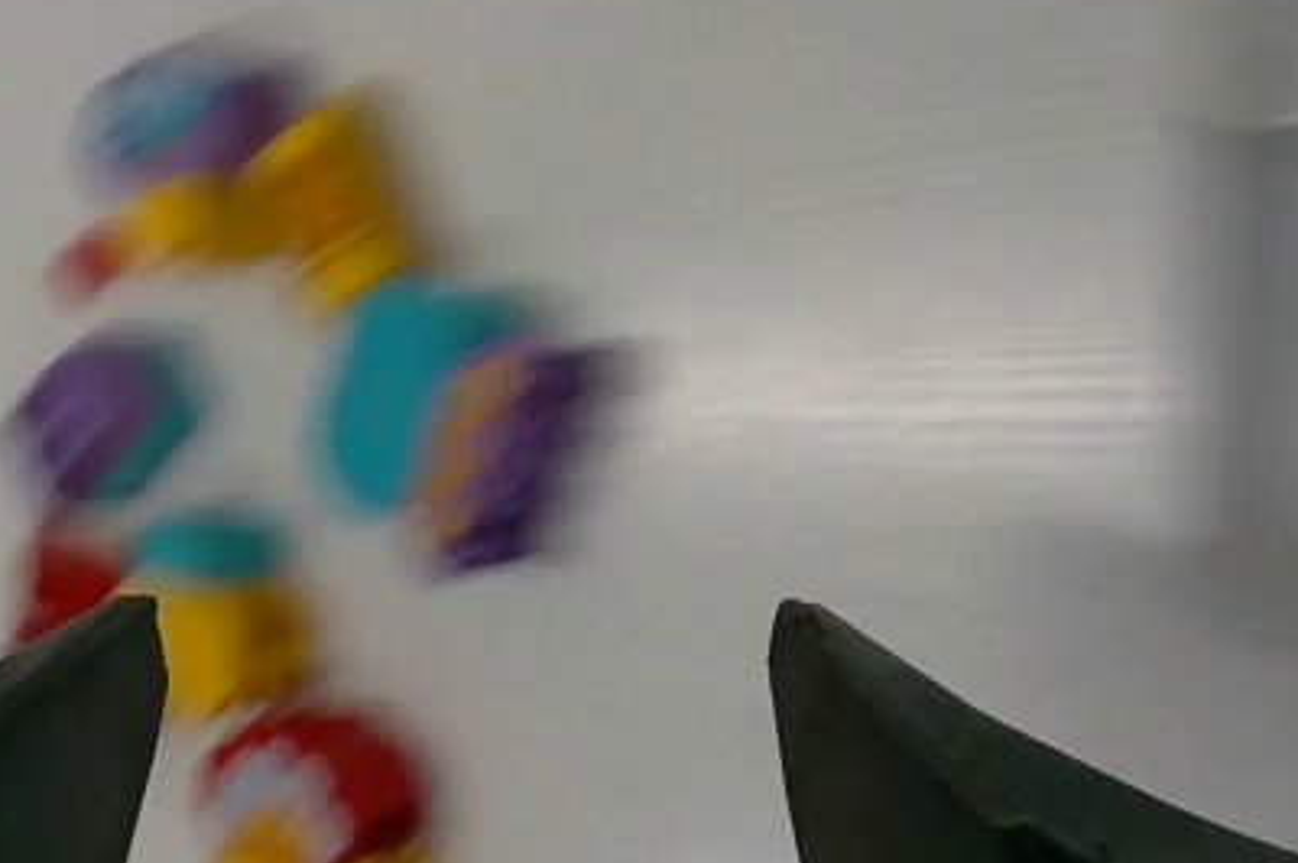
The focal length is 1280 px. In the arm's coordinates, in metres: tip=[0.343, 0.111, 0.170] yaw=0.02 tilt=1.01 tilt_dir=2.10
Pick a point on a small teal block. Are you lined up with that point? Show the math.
Small teal block: pixel (413, 329)
Spot straight below the gripper: (931, 536)
Error right in the picture ≈ -0.125 m
Error up in the picture ≈ 0.047 m
Picture right, in the arm's axes = (cos(yaw), sin(yaw)) = (cos(0.02), sin(0.02)) = (1.000, 0.020)
Picture up, in the arm's axes = (-sin(yaw), cos(yaw)) = (-0.020, 1.000)
Move = error right × picture right + error up × picture up = -0.125 × (1.000, 0.020) + 0.047 × (-0.020, 1.000) = (-0.126, 0.044) m
Target = tip + move = (0.343, 0.111) + (-0.126, 0.044) = (0.217, 0.155) m
Distance to move = √((-0.126)² + 0.044²) = 0.133 m
Lined up (within 0.02 m)? 0.133 ≥ 0.02, so no
